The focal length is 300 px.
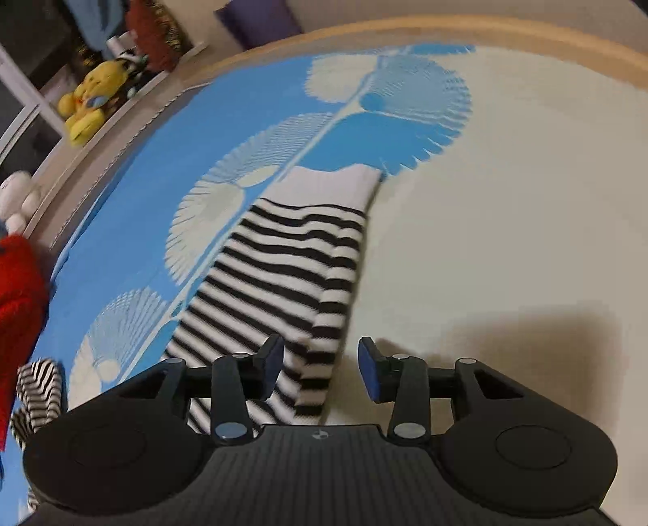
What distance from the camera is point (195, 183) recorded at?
391 mm

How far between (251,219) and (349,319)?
13.9cm

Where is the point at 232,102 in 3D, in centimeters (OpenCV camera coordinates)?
(-18.0, -34.1, 53.6)

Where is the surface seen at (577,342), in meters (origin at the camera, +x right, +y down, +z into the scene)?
(0.123, 0.035, 0.104)

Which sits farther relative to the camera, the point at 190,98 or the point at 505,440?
the point at 190,98

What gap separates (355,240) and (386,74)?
25.9 centimetres

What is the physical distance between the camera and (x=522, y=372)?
11.2 centimetres

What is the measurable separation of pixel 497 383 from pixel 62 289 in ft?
2.62

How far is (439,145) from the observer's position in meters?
0.21

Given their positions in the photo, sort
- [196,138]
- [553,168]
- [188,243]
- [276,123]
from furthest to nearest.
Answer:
[196,138]
[276,123]
[188,243]
[553,168]

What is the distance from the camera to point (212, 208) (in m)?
0.32

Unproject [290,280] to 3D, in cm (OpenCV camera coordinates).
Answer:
(-2.0, 0.7, 20.4)

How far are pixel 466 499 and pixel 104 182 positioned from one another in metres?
1.16

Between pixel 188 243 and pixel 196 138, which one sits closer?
pixel 188 243

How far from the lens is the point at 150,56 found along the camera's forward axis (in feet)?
2.81

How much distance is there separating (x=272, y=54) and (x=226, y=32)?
495mm

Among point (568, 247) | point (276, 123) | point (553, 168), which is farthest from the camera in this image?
point (276, 123)

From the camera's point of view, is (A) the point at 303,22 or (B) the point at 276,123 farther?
(A) the point at 303,22

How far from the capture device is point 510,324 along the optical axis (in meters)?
0.13

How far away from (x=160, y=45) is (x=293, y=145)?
104.5cm

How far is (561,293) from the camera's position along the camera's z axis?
0.392 feet

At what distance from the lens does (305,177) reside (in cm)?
26.9

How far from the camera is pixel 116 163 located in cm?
86.4
